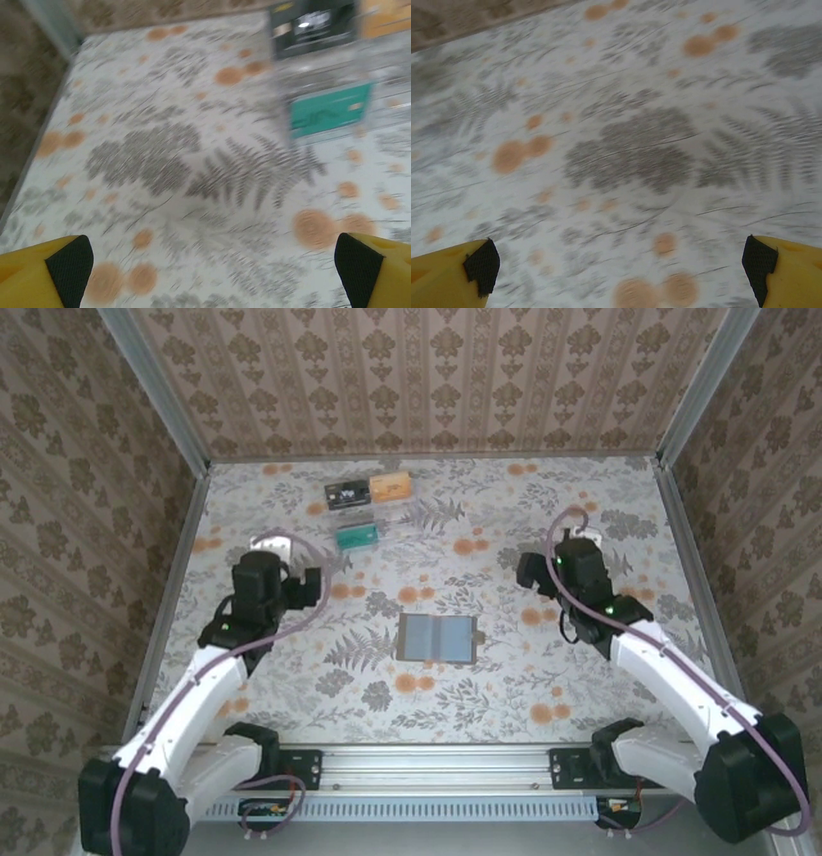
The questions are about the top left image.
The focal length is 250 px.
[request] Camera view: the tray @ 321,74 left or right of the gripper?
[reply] Right for the tray @ 321,74.
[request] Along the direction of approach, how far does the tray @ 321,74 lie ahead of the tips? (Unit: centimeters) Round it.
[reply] Close to 29 cm.
